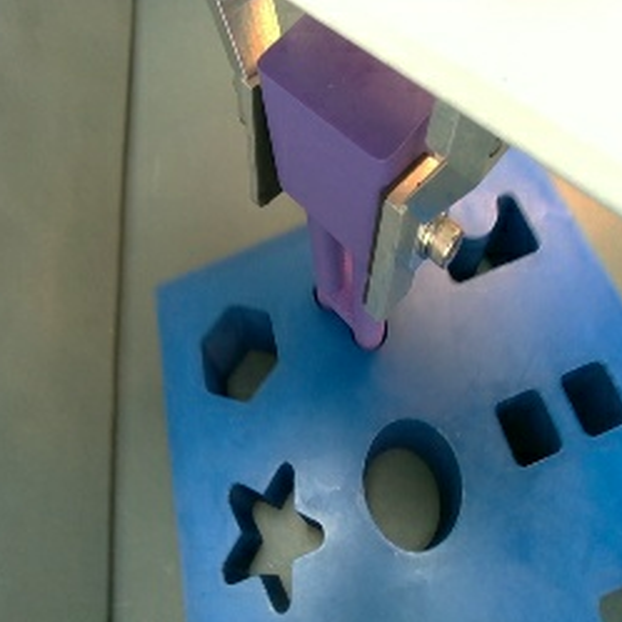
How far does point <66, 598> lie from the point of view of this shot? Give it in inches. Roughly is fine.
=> 8
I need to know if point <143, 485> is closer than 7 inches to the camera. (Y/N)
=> N
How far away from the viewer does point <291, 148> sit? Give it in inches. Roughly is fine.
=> 6
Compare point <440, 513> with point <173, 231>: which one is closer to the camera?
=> point <440, 513>
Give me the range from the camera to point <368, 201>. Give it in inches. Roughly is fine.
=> 5
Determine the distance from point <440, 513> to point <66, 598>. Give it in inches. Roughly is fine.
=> 8
